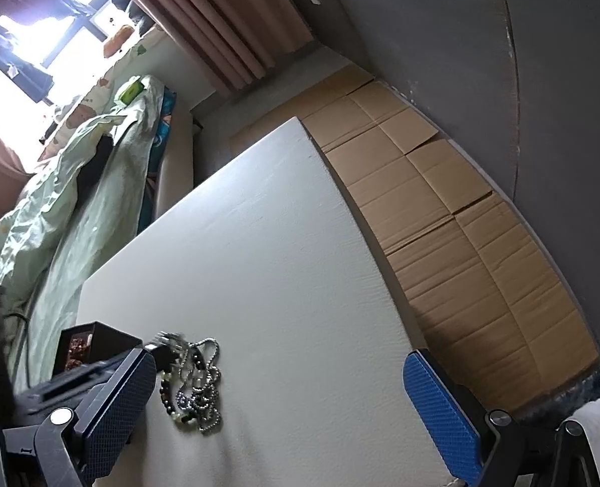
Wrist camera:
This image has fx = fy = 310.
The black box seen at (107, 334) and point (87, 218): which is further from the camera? point (87, 218)
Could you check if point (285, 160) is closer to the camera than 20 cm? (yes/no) No
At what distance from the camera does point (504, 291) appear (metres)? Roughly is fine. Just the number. 0.51
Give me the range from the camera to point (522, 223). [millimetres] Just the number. 547
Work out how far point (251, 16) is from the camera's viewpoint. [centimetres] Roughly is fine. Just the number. 123
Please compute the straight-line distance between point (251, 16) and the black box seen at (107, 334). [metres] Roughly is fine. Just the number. 1.57
